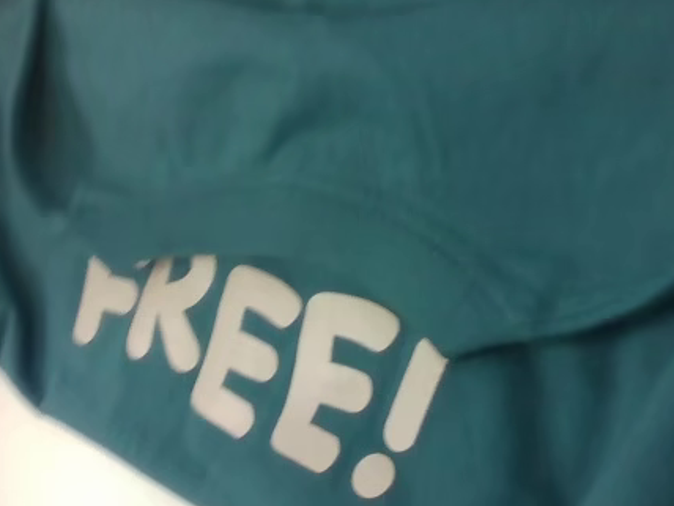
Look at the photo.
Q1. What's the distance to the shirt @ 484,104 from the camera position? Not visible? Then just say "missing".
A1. 28.4 cm

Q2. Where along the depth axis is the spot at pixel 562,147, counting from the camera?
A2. 27.1 cm

